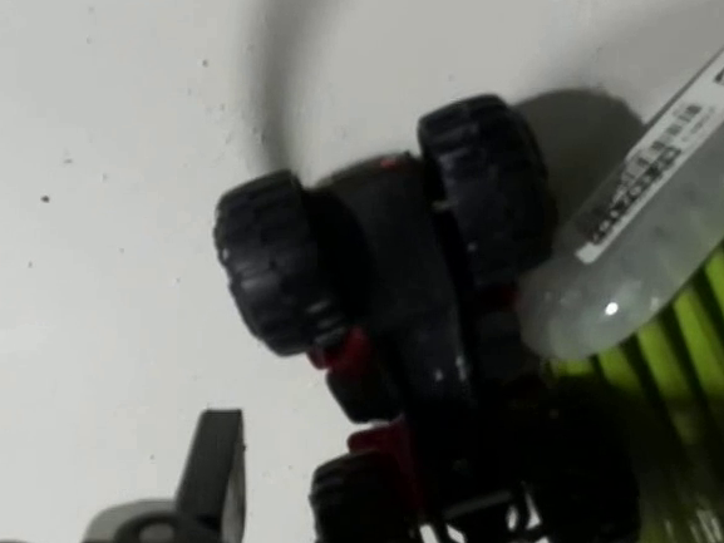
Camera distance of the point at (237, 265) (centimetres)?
Maybe 15.0 cm.
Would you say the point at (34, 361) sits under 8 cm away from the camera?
no
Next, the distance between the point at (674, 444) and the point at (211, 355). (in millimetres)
It comes to 94 mm.
